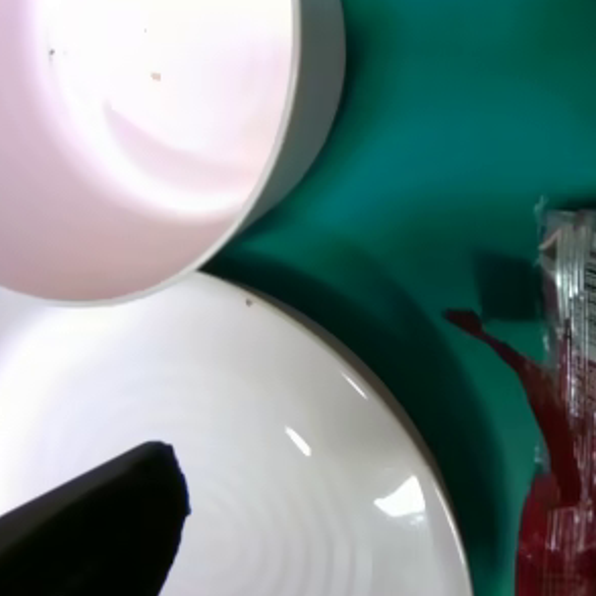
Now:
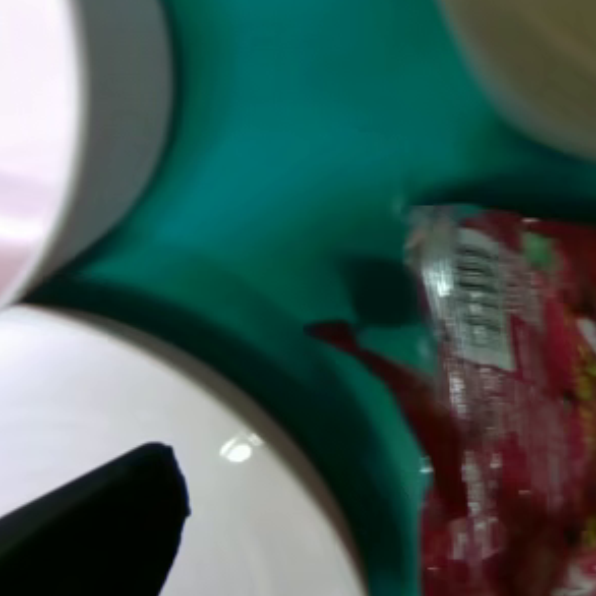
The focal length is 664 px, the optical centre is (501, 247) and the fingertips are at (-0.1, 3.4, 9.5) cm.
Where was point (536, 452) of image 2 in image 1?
out of view
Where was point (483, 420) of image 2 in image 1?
[594, 418]
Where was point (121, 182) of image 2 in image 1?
[299, 167]
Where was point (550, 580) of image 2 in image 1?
out of view
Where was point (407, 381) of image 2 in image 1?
[534, 373]
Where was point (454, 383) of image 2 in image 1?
[571, 380]
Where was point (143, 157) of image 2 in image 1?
[315, 146]
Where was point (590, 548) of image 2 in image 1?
out of view
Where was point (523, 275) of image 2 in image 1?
out of view
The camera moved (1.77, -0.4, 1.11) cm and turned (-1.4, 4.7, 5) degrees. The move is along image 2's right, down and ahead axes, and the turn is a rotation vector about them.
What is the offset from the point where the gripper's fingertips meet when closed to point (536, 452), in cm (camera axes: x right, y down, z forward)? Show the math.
In image 1: out of view, so can't triangulate
Estimated depth ≈ 15.1 cm
Right of the camera = (x - centre x) * depth / focal length = (536 - 501) * 15.1 / 664 = 0.8 cm
Down from the camera = (y - centre y) * depth / focal length = (452 - 247) * 15.1 / 664 = 4.7 cm
From the fingertips = (right, down, depth) - fingertips = (0.8, 4.7, 15.1) - (-0.1, 3.4, 9.5) = (0.9, 1.3, 5.6) cm
Between the fingers? no
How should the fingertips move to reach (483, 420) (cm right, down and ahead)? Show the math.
In image 1: (594, 418)
Lens distortion: small
Corrected for the turn = (594, 418) rotated by (1.4, -4.7, -5) degrees = (552, 393)
Parallax in x = 552 - 483 = 69 px
Pixels from centre = 552 - 501 = 51 px
Depth = (focal length * move right - pixels from centre * move ahead) / parallax = (664 * 1.77 - 51 * 1.11) / 69 = (1175.28 - 56.61) / 69 = 1118.67 / 69 = 16.2 cm
Right of the camera = (x - centre x) * depth / focal length = (483 - 501) * 16.2 / 664 = -0.4 cm
Down from the camera = (y - centre y) * depth / focal length = (420 - 247) * 16.2 / 664 = 4.2 cm
From the fingertips = (right, down, depth) - fingertips = (-0.4, 4.2, 16.2) - (-0.1, 3.4, 9.5) = (-0.3, 0.8, 6.7) cm
Between the fingers? no
